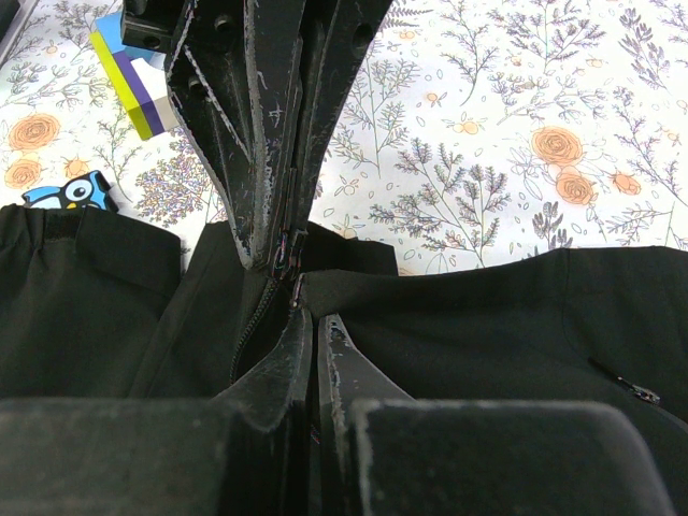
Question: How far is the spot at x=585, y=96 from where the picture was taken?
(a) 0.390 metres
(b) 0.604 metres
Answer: (a)

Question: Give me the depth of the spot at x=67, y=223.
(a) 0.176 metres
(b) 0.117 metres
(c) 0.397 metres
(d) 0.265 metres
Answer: (d)

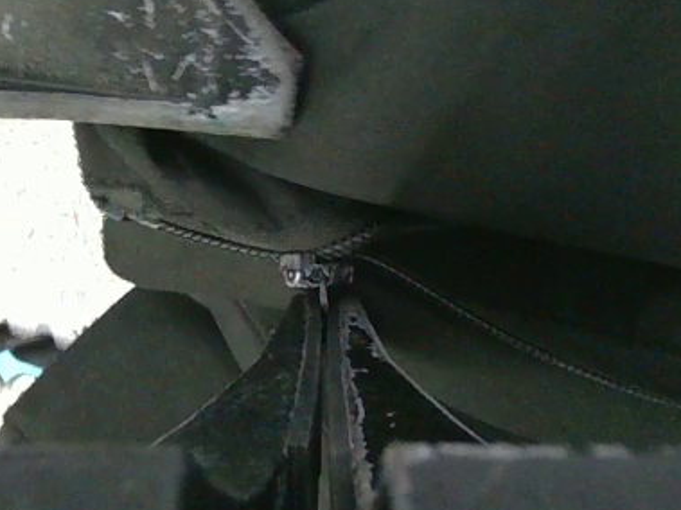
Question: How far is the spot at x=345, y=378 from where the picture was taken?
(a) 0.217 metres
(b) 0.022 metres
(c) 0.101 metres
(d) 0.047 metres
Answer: (c)

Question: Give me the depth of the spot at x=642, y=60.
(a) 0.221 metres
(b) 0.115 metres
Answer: (b)

